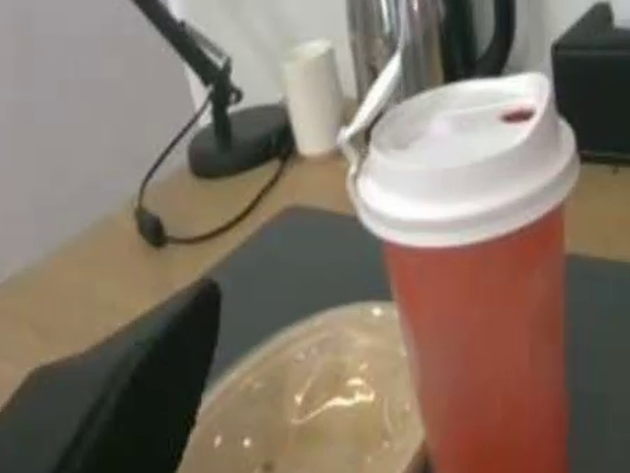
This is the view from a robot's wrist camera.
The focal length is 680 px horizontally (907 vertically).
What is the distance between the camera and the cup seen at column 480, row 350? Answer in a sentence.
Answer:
In camera coordinates, the cup seen at column 480, row 350 has a depth of 25.1 cm.
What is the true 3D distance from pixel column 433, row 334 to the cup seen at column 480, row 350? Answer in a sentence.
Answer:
The real-world distance between pixel column 433, row 334 and the cup seen at column 480, row 350 is approximately 1.9 cm.
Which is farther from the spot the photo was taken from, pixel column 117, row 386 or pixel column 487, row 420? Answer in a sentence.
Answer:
Between pixel column 117, row 386 and pixel column 487, row 420, the greater distance from the camera belongs to pixel column 487, row 420.
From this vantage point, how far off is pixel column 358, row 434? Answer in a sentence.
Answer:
In camera coordinates, pixel column 358, row 434 has a depth of 40.1 cm.
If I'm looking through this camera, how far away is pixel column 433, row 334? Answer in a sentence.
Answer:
The photo places pixel column 433, row 334 at a depth of 25.5 cm.
